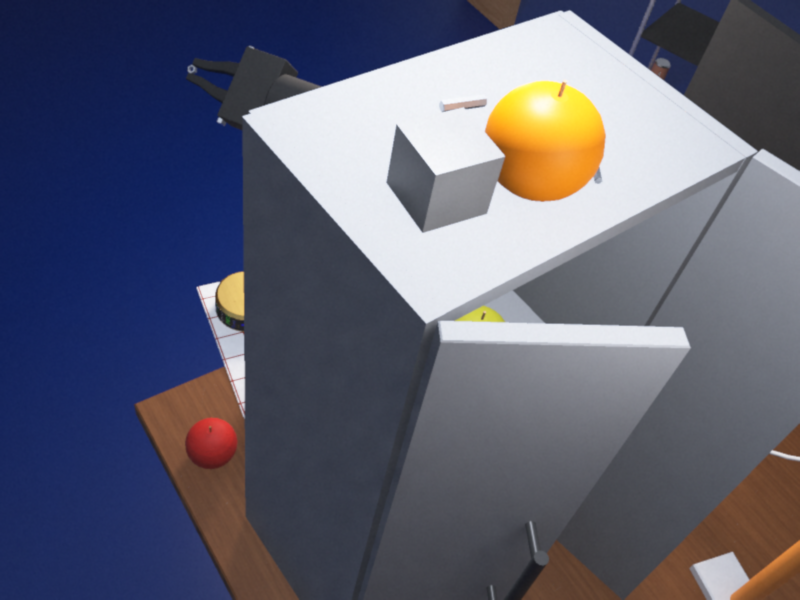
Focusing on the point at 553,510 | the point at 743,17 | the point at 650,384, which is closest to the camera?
the point at 650,384

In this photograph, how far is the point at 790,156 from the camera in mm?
1167

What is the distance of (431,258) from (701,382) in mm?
349

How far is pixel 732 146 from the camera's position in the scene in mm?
561

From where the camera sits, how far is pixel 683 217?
2.030 ft

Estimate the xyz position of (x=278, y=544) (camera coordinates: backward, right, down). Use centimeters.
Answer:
(-87.3, -12.9, 26.0)

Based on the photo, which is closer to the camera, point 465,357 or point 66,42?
point 465,357

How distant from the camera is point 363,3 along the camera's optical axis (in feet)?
9.496

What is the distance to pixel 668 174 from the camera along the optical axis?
532 mm

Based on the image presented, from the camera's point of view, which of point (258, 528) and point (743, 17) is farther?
point (743, 17)

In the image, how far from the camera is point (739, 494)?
106.4 cm

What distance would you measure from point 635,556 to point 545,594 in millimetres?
121

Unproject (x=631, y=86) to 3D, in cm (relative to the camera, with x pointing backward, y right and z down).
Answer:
(-59.1, 16.7, -15.4)

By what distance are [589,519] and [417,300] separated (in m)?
0.573

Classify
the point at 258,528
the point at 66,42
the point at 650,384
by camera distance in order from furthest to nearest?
the point at 66,42
the point at 258,528
the point at 650,384

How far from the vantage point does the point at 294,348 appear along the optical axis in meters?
0.597

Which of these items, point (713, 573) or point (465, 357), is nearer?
point (465, 357)

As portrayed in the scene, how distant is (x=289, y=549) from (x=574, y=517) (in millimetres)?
324

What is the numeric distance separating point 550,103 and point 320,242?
0.507 feet

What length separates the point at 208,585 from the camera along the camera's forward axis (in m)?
1.544

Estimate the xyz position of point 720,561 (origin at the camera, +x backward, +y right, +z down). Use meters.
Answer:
(-0.983, 0.384, 0.313)

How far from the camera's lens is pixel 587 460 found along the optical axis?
535 millimetres

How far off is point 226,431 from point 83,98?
1.738m
